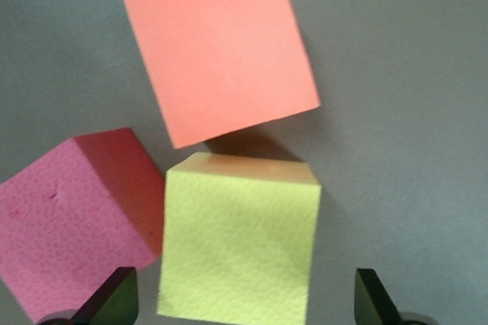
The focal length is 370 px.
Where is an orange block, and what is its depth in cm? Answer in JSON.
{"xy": [216, 30], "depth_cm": 13.9}
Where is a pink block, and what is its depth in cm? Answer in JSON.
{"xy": [78, 216], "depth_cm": 14.7}
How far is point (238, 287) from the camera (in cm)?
14.8
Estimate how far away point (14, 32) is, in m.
0.20
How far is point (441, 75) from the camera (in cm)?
19.9
